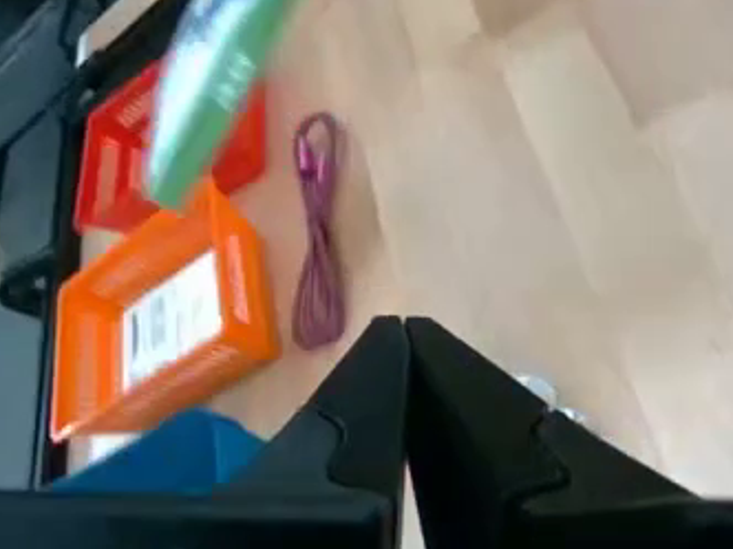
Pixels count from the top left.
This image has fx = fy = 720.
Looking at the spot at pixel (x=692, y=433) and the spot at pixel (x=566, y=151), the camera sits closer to the spot at pixel (x=692, y=433).
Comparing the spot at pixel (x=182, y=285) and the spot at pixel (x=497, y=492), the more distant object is the spot at pixel (x=182, y=285).
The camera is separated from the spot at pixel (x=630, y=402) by 11.4 inches.
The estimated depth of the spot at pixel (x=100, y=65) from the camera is 26.8 inches.
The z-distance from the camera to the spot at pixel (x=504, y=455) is 2.7 inches.
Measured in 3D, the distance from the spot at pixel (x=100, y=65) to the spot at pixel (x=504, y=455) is 27.9 inches.
